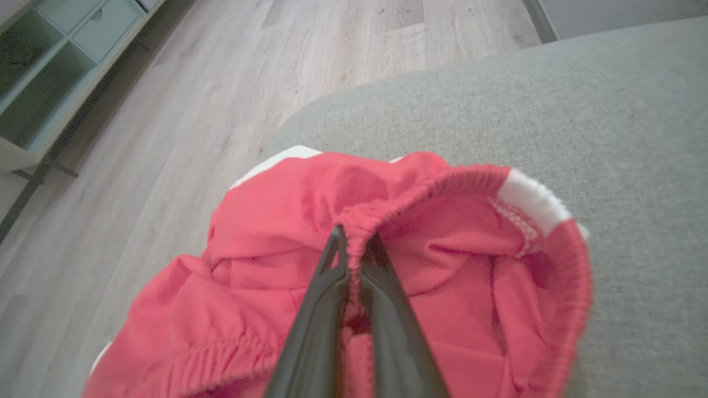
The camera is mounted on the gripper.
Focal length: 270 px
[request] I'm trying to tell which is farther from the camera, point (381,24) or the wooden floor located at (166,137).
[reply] wooden floor located at (166,137)
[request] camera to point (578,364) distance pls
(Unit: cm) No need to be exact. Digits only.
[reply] 10
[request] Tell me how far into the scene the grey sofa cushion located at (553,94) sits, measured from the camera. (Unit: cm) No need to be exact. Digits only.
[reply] 17
